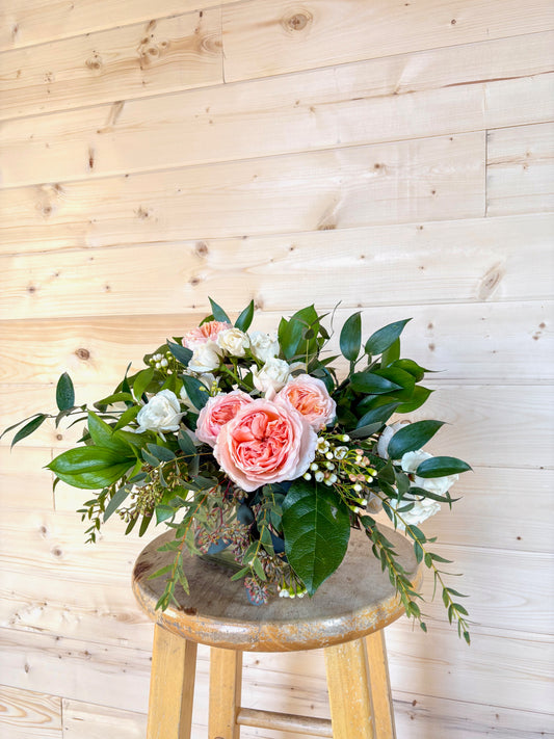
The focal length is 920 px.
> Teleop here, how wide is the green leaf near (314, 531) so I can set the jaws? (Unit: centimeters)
7 centimeters
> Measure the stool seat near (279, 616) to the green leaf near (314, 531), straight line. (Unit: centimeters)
11 centimeters
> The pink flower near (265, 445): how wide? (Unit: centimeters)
10 centimeters
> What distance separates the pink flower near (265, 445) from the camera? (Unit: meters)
0.91 meters
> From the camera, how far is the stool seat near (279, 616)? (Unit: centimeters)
95 centimeters
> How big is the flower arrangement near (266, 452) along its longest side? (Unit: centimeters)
48 centimeters
